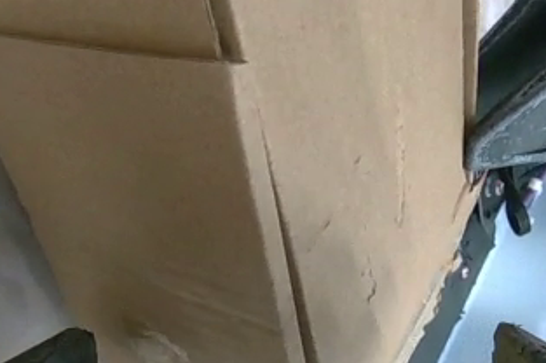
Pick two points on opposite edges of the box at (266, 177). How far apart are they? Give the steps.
True size: about 11.3 cm
Opposite edges: (56, 275), (462, 86)
Size in the image = sqrt((462 - 56)^2 + (275 - 86)^2) = 448 px
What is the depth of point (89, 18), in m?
0.096
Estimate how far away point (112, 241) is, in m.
0.127
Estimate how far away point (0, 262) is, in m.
0.148
